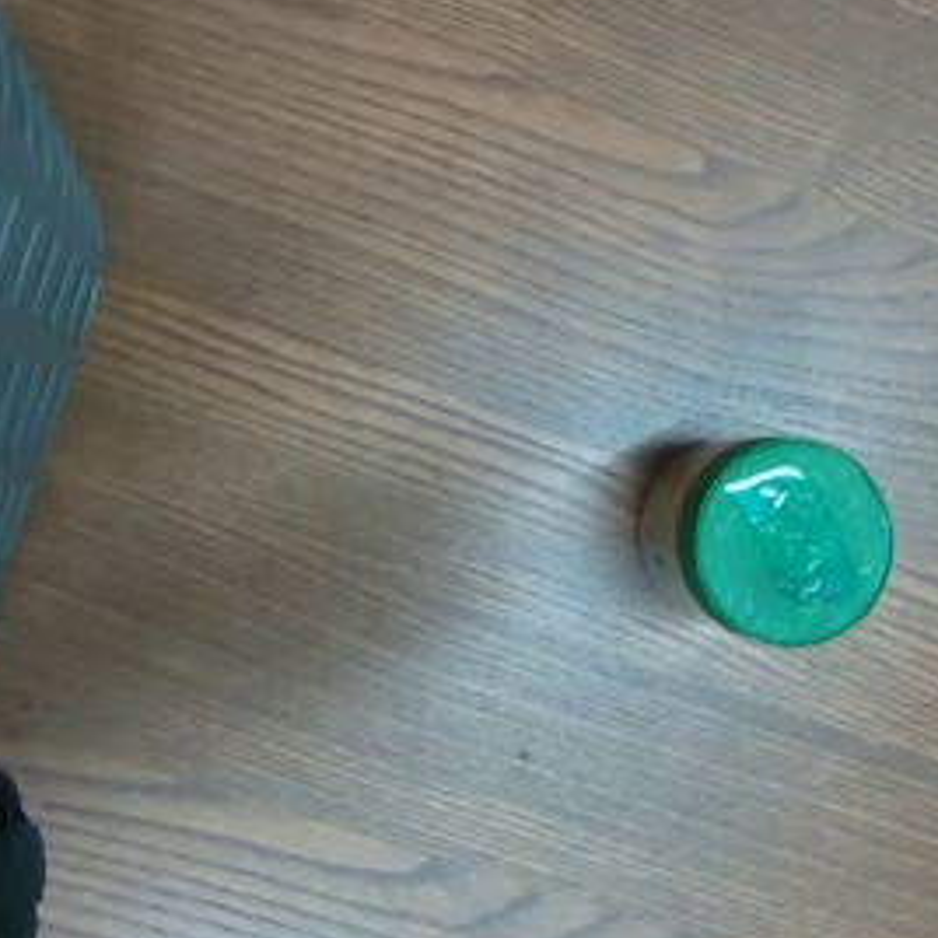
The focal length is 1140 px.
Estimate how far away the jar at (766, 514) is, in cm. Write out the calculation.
Actual size: about 6.2 cm
Edges: (766, 442), (766, 642)
Size in pixels = 642 - 442 = 200 px
Depth = focal length * actual size / size in pixels = 1140 * 6.2 / 200 = 35.3 cm
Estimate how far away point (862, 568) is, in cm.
35.8
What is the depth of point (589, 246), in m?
0.434
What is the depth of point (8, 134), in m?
0.237
